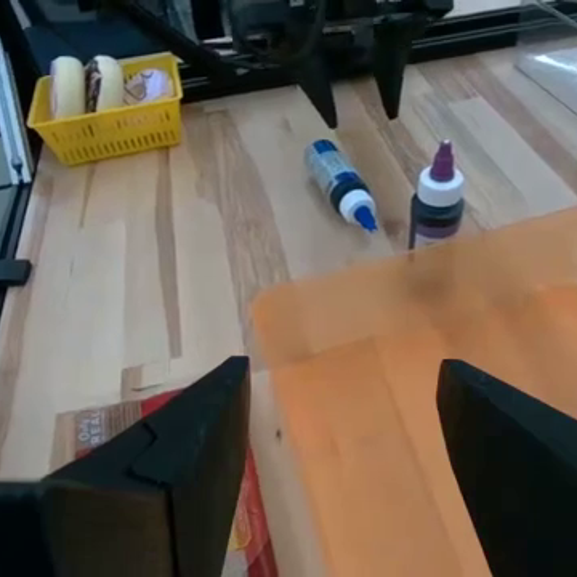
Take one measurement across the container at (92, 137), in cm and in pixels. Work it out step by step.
Physical size ≈ 15.0 cm
Edge pixels: (30, 126), (180, 96)
Apparent size = sqrt((180 - 30)^2 + (126 - 96)^2) = 153 px
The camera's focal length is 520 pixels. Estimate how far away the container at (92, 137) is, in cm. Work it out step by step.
Distance = focal length * physical size / apparent size = 520 * 15.0 / 153 = 51.0 cm
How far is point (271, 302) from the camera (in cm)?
32.0
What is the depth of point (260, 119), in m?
0.59
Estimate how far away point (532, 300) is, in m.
0.38
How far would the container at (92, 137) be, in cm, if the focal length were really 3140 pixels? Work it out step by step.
Distance = focal length * physical size / apparent size = 3140 * 15.0 / 153 = 307.8 cm
